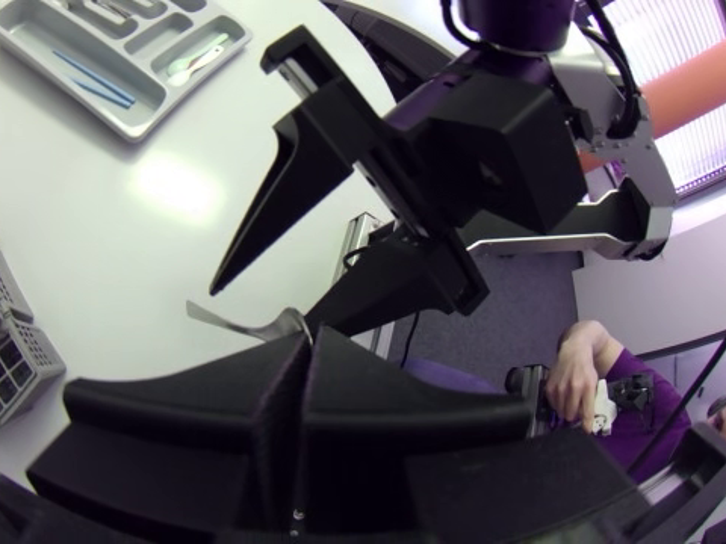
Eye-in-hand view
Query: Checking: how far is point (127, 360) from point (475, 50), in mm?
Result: 376
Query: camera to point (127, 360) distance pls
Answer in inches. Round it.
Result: 11
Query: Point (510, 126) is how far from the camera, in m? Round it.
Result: 0.08
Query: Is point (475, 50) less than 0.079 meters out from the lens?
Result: no
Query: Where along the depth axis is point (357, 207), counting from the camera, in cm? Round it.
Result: 50
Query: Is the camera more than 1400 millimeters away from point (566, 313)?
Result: yes
